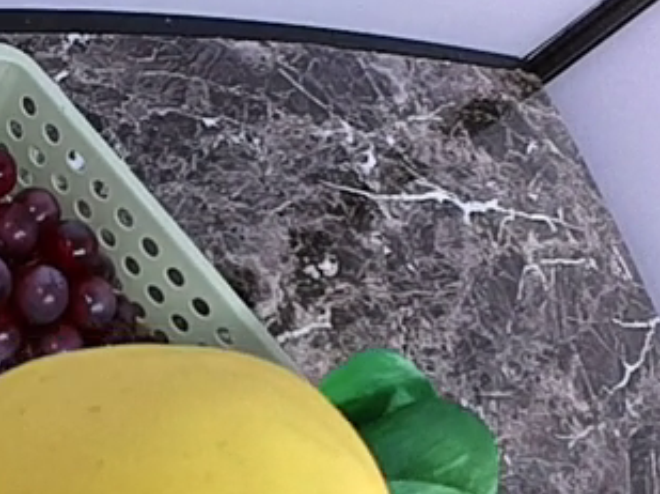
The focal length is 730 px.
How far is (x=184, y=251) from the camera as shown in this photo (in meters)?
0.265

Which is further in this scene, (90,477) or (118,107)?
(118,107)

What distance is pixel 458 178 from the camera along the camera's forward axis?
0.577 meters

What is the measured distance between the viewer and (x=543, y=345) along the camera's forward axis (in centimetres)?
55.2

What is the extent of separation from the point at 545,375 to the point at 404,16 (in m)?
0.329

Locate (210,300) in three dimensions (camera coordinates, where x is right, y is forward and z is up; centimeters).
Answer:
(-4.5, 27.1, -2.0)

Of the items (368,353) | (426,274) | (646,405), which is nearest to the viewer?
(368,353)

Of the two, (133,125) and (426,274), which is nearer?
(133,125)

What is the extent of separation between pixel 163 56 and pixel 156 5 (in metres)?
0.062

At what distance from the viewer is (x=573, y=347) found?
582mm

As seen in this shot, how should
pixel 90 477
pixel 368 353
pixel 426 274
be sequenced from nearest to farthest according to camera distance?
pixel 90 477
pixel 368 353
pixel 426 274

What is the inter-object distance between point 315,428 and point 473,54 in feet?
2.327

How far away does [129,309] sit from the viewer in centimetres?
28.1

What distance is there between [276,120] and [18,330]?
27.3 centimetres

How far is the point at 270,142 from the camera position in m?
0.452

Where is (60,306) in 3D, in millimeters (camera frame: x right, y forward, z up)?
(-89, 232, -20)

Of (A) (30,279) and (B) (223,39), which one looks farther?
(B) (223,39)

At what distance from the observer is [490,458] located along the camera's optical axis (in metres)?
0.243

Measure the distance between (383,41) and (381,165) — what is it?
17.7 cm

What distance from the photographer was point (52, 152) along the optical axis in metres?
0.271

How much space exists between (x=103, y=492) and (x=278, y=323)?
1.033ft

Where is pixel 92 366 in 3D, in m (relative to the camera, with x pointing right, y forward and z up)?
(-0.032, 0.094, -0.016)

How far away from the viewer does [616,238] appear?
0.741m
